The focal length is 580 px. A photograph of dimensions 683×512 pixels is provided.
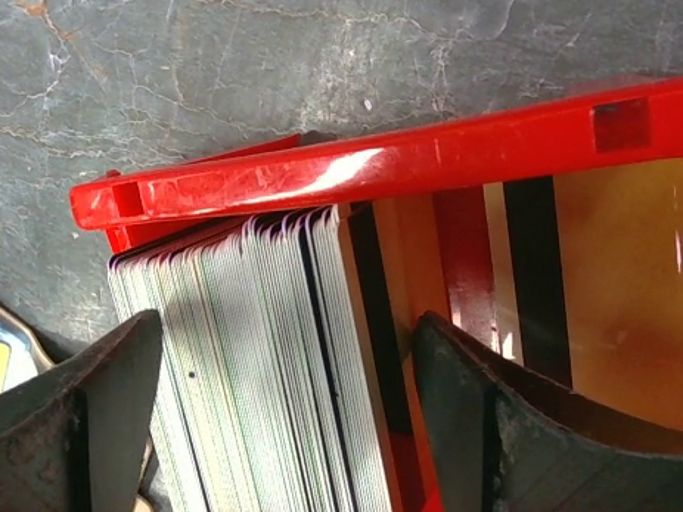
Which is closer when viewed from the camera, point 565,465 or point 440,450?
point 565,465

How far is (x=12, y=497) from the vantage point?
0.065m

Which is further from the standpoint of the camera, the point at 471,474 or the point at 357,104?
the point at 357,104

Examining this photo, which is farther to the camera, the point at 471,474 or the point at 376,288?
the point at 376,288

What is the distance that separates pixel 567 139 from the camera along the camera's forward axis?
0.083 m

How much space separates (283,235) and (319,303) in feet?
0.058

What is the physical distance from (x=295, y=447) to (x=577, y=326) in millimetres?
86

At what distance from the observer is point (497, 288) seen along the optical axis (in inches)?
6.83

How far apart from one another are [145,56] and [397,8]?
0.293 feet

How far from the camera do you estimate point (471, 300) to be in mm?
178

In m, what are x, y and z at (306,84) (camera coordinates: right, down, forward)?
(-0.011, -0.053, 0.178)

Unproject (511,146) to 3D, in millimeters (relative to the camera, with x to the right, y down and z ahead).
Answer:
(24, -16, 86)

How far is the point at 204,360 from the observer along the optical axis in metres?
0.151

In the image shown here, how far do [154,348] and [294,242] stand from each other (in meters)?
0.042

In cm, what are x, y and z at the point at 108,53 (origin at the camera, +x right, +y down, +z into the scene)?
(-8.3, -7.2, 19.9)

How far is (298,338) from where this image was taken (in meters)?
0.138

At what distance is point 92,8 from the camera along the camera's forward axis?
19.6 cm

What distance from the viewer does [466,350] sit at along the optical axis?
11.4 centimetres

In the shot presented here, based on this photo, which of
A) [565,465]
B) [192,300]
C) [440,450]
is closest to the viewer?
[565,465]

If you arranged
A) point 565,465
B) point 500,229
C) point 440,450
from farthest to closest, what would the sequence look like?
point 500,229 → point 440,450 → point 565,465

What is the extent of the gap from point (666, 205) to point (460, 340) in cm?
7.2

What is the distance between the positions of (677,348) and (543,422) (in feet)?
0.337

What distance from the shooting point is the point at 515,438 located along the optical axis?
0.271ft
